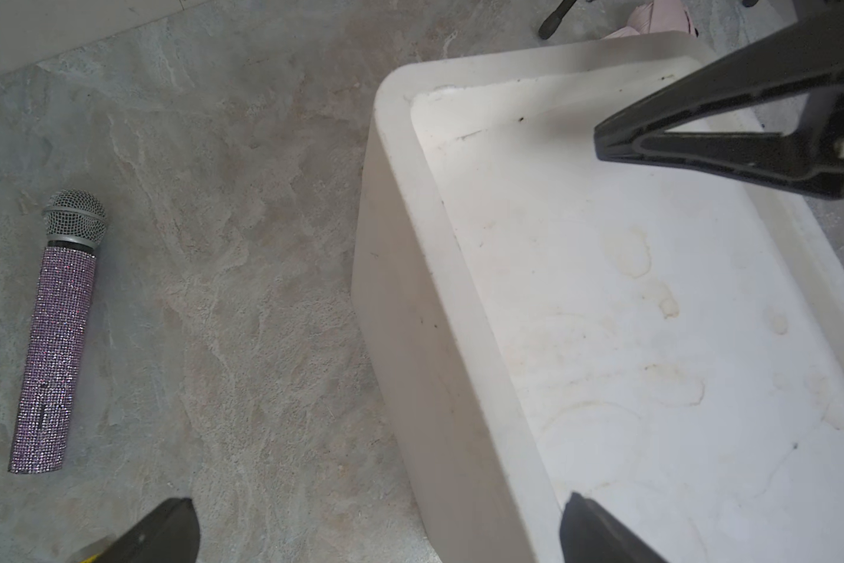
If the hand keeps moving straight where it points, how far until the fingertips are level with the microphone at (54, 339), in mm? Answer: 222 mm
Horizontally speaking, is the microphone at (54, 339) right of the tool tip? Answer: no
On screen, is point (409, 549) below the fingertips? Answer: yes
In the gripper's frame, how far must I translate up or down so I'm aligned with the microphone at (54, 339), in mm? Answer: 102 mm down
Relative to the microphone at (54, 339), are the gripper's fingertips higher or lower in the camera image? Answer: lower
